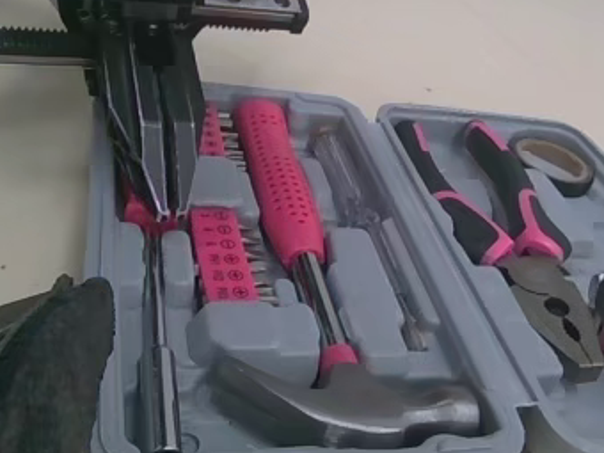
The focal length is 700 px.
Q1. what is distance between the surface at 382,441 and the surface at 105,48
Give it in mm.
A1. It comes to 158 mm.

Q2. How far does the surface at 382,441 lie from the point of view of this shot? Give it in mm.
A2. 187 mm.

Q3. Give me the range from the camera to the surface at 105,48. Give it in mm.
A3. The camera is 241 mm from the surface at 105,48.

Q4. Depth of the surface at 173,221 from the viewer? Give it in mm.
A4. 233 mm.

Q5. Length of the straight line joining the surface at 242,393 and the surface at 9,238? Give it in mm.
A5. It comes to 101 mm.

